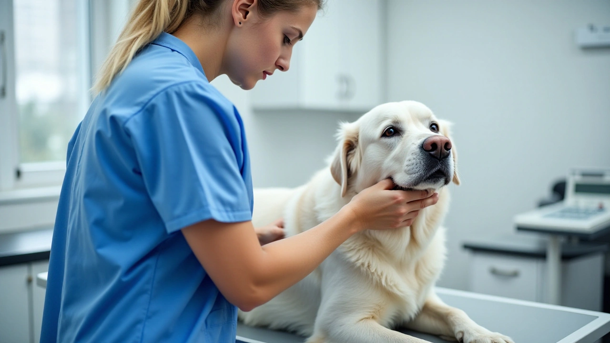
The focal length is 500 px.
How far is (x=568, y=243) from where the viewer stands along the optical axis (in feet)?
9.70

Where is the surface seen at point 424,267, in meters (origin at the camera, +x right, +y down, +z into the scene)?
(0.32, 0.26, 1.35)

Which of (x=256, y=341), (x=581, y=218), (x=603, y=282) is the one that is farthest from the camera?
(x=603, y=282)

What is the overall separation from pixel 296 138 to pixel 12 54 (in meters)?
1.98

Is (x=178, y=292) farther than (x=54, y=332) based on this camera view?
No

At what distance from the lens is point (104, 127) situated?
86cm

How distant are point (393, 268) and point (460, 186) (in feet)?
9.89

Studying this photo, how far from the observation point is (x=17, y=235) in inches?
93.4

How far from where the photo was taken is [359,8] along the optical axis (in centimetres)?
394

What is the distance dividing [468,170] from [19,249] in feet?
10.7

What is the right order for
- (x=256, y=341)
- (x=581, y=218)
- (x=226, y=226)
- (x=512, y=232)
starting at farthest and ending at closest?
(x=512, y=232), (x=581, y=218), (x=256, y=341), (x=226, y=226)

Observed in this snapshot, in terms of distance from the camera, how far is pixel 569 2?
3.66m

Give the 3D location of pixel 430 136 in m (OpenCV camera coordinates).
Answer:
(0.31, -0.09, 1.25)

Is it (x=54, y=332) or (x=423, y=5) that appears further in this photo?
(x=423, y=5)

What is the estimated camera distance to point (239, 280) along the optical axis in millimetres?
842

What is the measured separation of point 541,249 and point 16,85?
9.68 feet

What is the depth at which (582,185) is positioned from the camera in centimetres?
308

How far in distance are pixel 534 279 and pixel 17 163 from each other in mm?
2843

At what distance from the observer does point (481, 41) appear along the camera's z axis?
4.04 meters

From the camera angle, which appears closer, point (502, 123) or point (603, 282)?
point (603, 282)

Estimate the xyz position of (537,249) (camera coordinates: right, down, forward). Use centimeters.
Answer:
(124, 42, 268)

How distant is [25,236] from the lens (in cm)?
234

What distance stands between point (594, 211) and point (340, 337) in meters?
2.24
